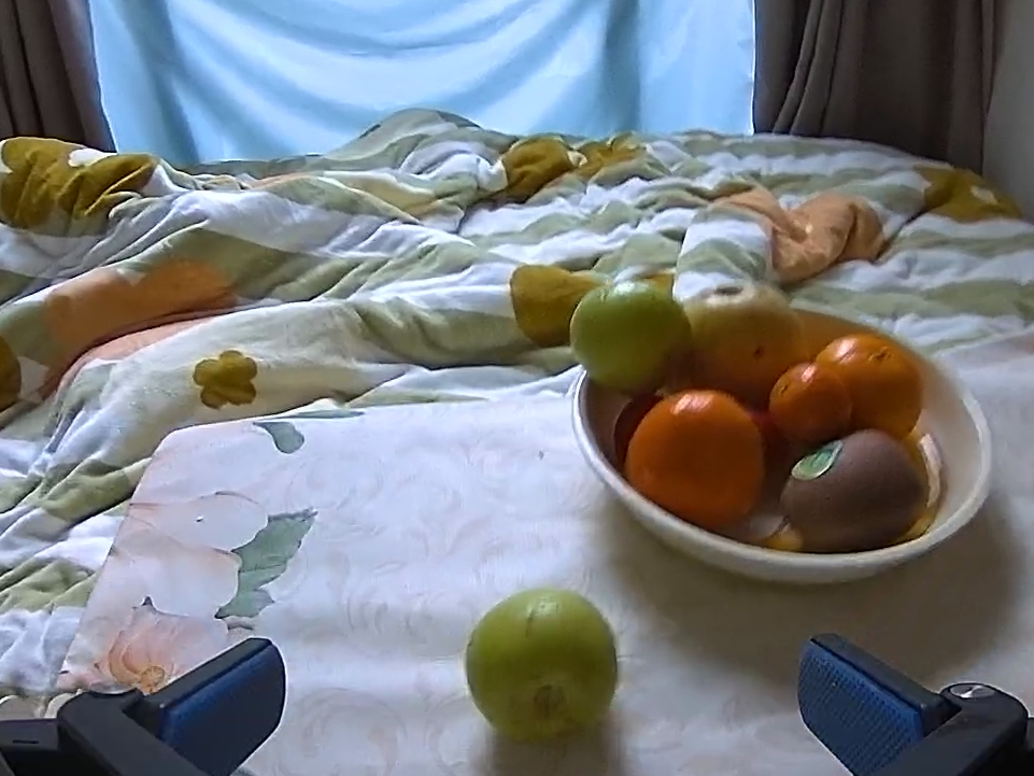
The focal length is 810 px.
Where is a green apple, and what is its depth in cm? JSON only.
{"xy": [541, 654], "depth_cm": 24.6}
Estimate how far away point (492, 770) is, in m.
0.259
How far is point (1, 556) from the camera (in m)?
0.600
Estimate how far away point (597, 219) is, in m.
1.009
